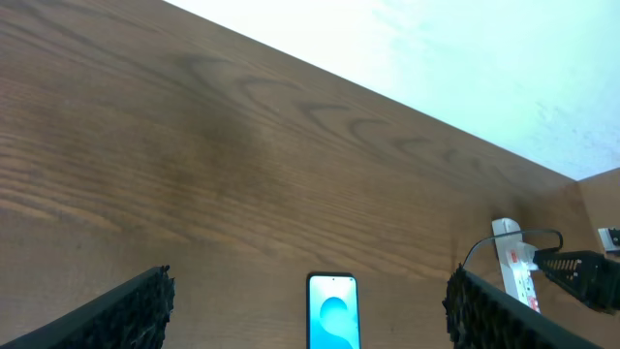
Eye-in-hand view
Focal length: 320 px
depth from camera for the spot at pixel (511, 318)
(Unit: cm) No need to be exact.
Roughly 7cm.
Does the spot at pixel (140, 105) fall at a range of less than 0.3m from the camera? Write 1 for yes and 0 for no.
0
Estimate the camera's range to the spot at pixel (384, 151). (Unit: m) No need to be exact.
It's about 0.58m away.
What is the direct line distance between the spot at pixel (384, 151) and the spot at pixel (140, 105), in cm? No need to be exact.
The distance is about 40cm.
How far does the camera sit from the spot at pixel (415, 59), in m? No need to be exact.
Close to 0.55m.
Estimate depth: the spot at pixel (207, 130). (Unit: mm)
It's 430mm away.
